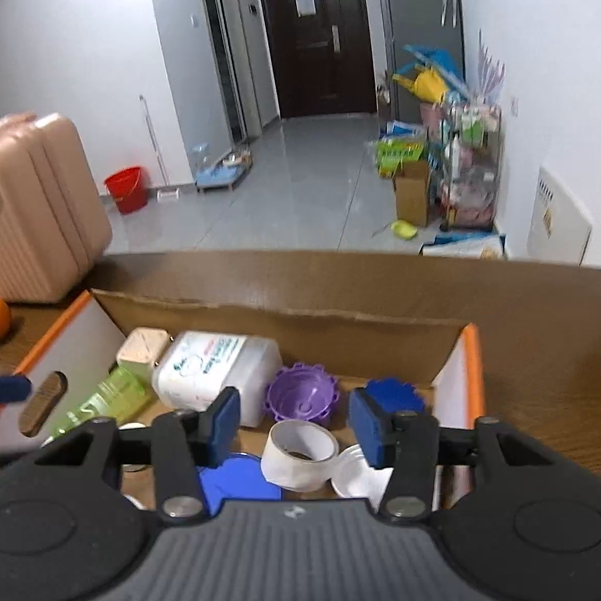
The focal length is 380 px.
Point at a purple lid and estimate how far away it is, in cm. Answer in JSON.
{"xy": [303, 395], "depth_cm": 26.3}
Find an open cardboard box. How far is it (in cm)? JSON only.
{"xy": [275, 311], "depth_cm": 26.9}
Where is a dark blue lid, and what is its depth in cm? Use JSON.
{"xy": [392, 392], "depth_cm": 25.8}
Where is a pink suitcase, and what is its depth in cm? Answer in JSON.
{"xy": [15, 209], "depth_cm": 33.8}
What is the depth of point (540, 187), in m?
1.03
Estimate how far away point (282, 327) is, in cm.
27.7
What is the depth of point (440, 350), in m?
0.25
